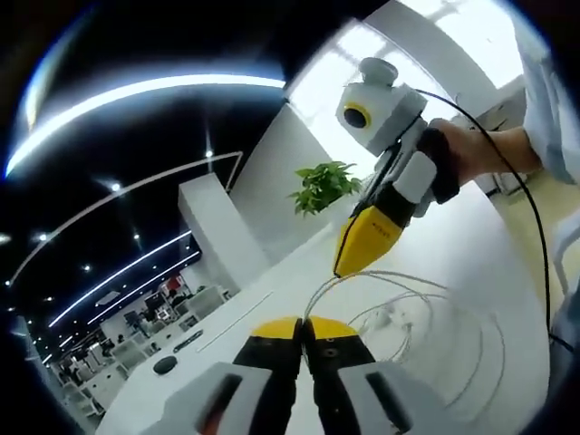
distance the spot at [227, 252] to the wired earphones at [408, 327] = 2.8 m.
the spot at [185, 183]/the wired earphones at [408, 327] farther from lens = The spot at [185, 183].
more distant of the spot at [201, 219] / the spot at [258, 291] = The spot at [201, 219].
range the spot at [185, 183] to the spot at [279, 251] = 2.3 m.
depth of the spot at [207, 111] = 2.0 m.
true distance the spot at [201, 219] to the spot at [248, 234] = 0.8 m.
